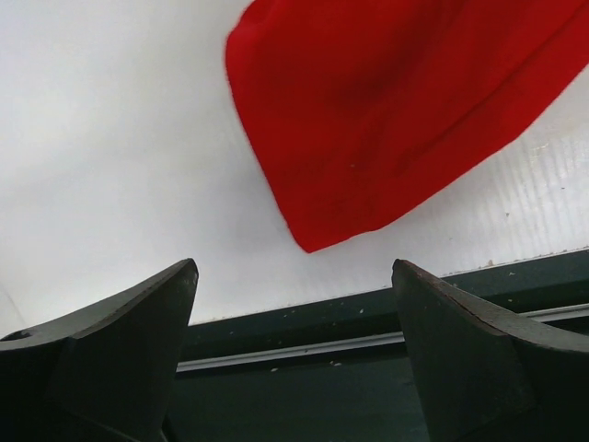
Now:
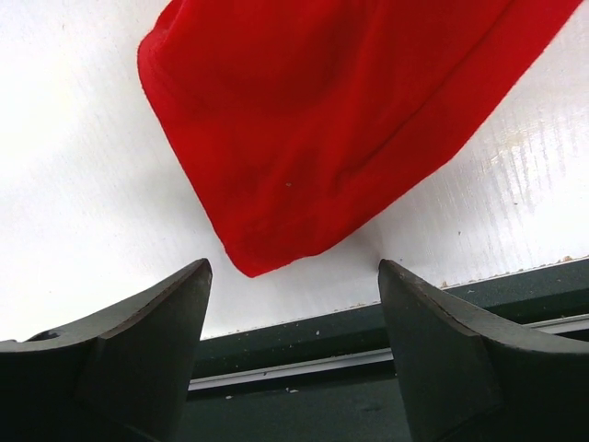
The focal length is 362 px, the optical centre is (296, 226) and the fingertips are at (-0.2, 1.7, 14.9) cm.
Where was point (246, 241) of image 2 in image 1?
[307, 218]
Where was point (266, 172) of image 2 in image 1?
[333, 154]
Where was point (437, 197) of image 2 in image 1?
[490, 180]
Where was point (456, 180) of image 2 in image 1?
[509, 165]
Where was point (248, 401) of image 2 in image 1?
[291, 375]
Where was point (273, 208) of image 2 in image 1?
[338, 187]
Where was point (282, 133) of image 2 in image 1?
[351, 119]
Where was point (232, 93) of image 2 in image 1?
[310, 81]
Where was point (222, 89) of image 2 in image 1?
[302, 77]
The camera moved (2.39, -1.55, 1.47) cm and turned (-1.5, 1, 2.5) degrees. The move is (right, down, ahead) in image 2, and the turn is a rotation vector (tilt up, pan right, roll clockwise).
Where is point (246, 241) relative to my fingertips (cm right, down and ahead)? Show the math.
Same point in image 1: (307, 218)
Lens distortion: small
Without the rotation = (307, 218) rotated by (1.5, -1, -2.5) degrees = (300, 208)
Disparity in x = 300 − 246 = 54 px
Pixels from centre = 300 − 296 = 4 px
Depth = (focal length × move right − pixels from centre × move ahead) / disparity = (362 × 2.39 − 4 × 1.47) / 54 = (865.18 − 5.88) / 54 = 859.3 / 54 = 15.9 cm
Right of the camera = (x − centre x) × depth / focal length = (246 − 296) × 15.9 / 362 = -2.2 cm
Down from the camera = (y − centre y) × depth / focal length = (241 − 226) × 15.9 / 362 = 0.7 cm
From the fingertips = (right, down, depth) − fingertips = (-2.2, 0.7, 15.9) − (-0.2, 1.7, 14.9) = (-2.0, -1.0, 1.0) cm
Would closing now pinch that exact spot? maybe
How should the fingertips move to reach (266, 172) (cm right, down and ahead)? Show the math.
Same point in image 1: (333, 154)
Lens distortion: small
Without the rotation = (333, 154) rotated by (1.5, -1, -2.5) degrees = (323, 143)
Disparity in x = 323 − 266 = 57 px
Pixels from centre = 323 − 296 = 27 px
Depth = (focal length × move right − pixels from centre × move ahead) / disparity = (362 × 2.39 − 27 × 1.47) / 57 = (865.18 − 39.69) / 57 = 825.49 / 57 = 14.5 cm
Right of the camera = (x − centre x) × depth / focal length = (266 − 296) × 14.5 / 362 = -1.2 cm
Down from the camera = (y − centre y) × depth / focal length = (172 − 226) × 14.5 / 362 = -2.2 cm
From the fingertips = (right, down, depth) − fingertips = (-1.2, -2.2, 14.5) − (-0.2, 1.7, 14.9) = (-1.0, -3.9, -0.4) cm
Would closing now pinch that exact spot? no
